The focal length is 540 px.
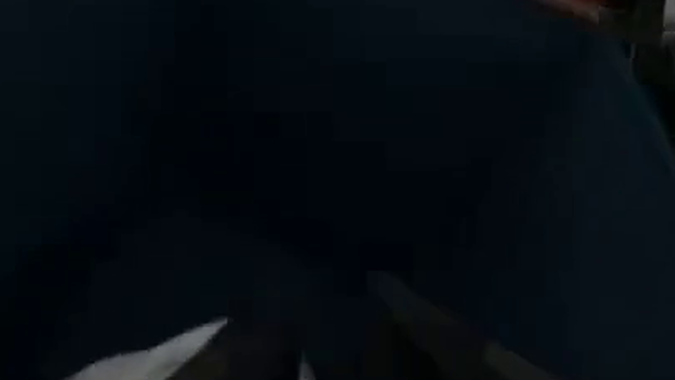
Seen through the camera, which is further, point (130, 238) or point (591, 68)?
point (130, 238)

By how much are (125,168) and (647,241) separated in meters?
0.29

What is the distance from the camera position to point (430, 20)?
316mm

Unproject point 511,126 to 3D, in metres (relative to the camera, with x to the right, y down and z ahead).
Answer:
(0.103, -0.037, 0.332)

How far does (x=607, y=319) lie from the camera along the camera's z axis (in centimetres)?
21.5

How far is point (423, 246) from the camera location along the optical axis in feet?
1.29

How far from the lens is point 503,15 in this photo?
0.31 meters

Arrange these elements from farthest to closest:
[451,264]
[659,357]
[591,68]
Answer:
[451,264] > [591,68] > [659,357]

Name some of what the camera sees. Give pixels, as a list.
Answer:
- white-grey garment (131, 377)

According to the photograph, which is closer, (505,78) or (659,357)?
(659,357)

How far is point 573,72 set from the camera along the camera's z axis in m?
0.31

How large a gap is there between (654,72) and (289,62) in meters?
0.26

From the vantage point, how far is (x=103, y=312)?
1.133 feet

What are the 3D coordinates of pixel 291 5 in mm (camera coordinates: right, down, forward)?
(-29, -111, 326)

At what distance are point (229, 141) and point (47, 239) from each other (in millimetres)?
143

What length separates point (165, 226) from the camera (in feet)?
1.27

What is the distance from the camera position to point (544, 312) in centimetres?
25.0

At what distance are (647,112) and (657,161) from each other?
0.105 feet
